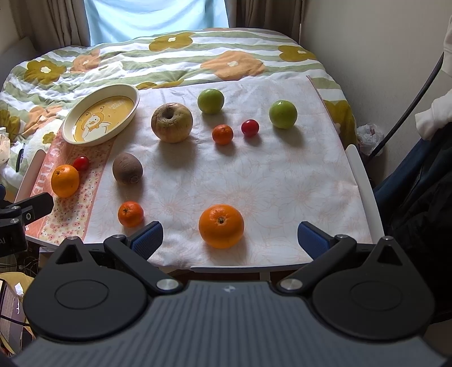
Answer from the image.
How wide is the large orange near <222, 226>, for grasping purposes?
5.6 centimetres
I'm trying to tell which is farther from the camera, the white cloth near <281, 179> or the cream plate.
the cream plate
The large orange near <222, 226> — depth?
24.7 centimetres
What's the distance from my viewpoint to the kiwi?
30.1 centimetres
